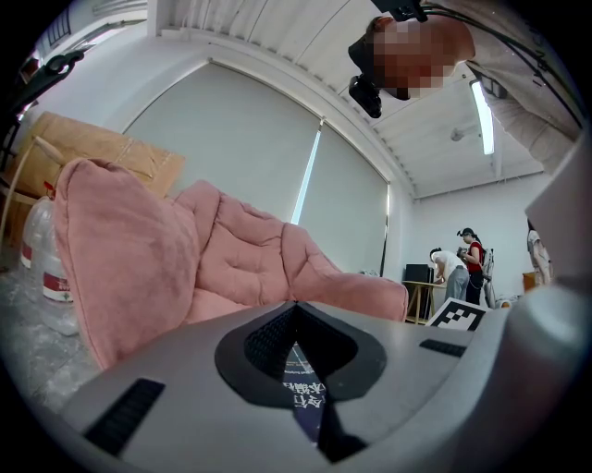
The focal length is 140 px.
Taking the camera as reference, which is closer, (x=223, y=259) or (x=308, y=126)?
(x=223, y=259)

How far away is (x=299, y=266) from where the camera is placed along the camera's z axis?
589mm

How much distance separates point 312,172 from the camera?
1359 mm

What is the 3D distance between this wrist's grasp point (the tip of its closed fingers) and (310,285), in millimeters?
379

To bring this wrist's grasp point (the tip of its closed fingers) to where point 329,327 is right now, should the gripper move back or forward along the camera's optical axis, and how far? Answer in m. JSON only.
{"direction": "back", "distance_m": 0.045}

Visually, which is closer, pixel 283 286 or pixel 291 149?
pixel 283 286

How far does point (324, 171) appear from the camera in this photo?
1446 millimetres

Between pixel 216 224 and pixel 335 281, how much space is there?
0.49 metres

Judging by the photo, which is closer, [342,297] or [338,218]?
[342,297]

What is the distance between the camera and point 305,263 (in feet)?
1.92

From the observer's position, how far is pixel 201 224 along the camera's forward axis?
40.4cm

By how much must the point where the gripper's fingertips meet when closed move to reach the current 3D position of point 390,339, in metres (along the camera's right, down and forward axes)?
(0.033, -0.008, -0.066)

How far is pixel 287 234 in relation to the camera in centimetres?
74.7

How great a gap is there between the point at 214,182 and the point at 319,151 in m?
1.19

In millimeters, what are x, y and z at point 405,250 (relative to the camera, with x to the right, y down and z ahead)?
(1895, 278, 2007)

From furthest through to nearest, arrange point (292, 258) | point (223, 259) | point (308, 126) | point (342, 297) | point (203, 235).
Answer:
point (308, 126) > point (292, 258) > point (223, 259) > point (203, 235) > point (342, 297)

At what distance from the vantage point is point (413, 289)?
1.55 metres

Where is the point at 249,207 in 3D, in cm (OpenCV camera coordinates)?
(-22.6, -13.6, 66.4)

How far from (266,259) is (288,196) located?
755mm

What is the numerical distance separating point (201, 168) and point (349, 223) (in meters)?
1.55

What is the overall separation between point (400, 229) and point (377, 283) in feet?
7.33

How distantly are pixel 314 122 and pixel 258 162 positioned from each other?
1.05 m

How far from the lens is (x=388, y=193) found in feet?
7.52

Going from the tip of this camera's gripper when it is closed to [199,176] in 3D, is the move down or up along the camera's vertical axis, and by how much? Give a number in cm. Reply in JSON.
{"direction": "up", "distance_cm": 46.9}

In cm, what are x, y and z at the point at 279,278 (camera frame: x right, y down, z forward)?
(-6.0, 17.6, 53.8)

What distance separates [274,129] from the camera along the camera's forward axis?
117.8cm

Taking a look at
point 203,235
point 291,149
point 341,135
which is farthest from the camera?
point 341,135
